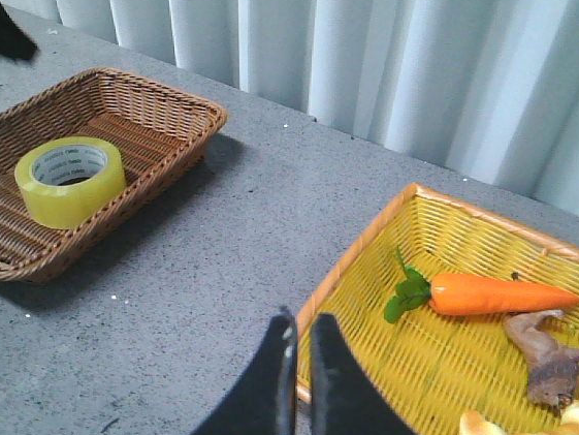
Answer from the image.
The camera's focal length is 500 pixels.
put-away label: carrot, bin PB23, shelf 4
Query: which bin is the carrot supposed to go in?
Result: the carrot goes in bin PB23.
Query: As seen in the photo, which lies farther from the camera: the surface at (x=195, y=131) or the yellow basket located at (x=357, y=256)? Reply in plain English.
Result: Farther: the surface at (x=195, y=131)
Query: Determine whether the brown wicker basket located at (x=162, y=112) or the surface at (x=449, y=265) is closer to the camera. Reply in plain English.
Result: I'd say the surface at (x=449, y=265).
Query: Estimate the distance between the camera and the surface at (x=244, y=364). Reply in plain English.
Result: About 457 millimetres.
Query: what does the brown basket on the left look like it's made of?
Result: it looks like it's made of woven wicker.
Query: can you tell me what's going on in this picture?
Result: two baskets sit on a speckled grey surface, one brown with a roll of yellow tape in it and one yellow inside with a carrot and some other food-like items, with a pale ridged backdrop behind them.
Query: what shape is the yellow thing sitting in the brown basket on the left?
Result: a round ring
